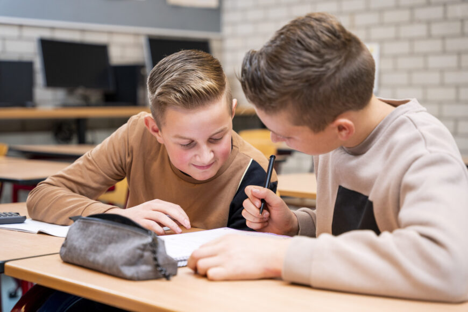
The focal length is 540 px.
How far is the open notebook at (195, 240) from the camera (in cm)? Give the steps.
Edges: (166, 252), (285, 236)
Actual span ~ 24.0 cm
Span in the image = sqrt((285 - 166)**2 + (252 - 236)**2) = 120 px
Depth = focal length * actual span / span in the image = 540 * 24.0 / 120 = 108.0 cm
